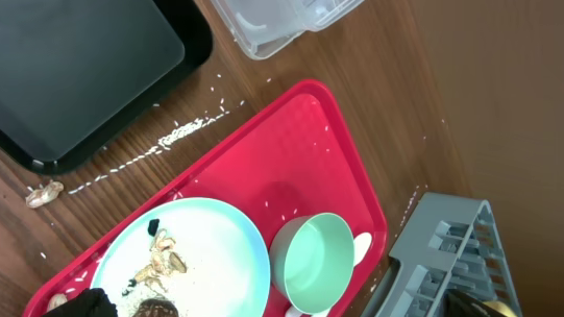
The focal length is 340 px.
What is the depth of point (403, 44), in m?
0.56
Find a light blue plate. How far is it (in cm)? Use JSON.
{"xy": [207, 225], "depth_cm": 34.0}
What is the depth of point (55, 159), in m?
0.27
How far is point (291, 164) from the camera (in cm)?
41.7
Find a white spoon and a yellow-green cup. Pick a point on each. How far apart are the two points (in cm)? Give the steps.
White spoon: pixel (363, 239), depth ~ 49.8 cm
Yellow-green cup: pixel (312, 251), depth ~ 43.0 cm
Difference across the image ~ 8.3 cm
Depth difference = 49.8 - 43.0 = 6.8 cm
Distance = sqrt(difference across the image**2 + depth difference**2) = sqrt(8.3**2 + 6.8**2) = 10.7 cm
